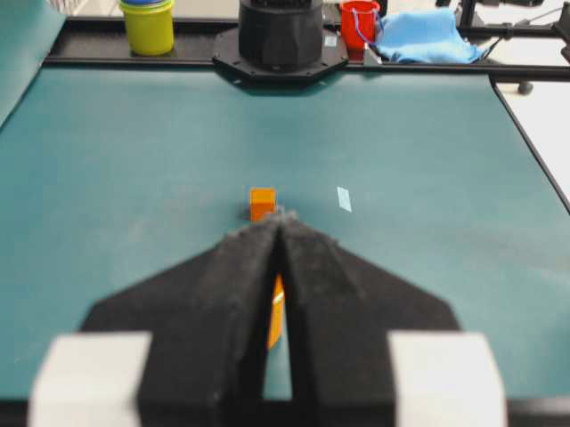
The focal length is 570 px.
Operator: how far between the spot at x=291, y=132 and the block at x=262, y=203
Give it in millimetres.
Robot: 209mm
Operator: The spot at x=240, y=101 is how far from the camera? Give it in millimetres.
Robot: 835mm
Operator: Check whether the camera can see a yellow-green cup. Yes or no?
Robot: Yes
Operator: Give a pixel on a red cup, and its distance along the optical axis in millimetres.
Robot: x=359, y=22, 1030mm
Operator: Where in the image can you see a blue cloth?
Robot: x=428, y=36
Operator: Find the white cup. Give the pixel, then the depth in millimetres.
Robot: No white cup in this image
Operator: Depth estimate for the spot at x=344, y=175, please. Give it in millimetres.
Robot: 668mm
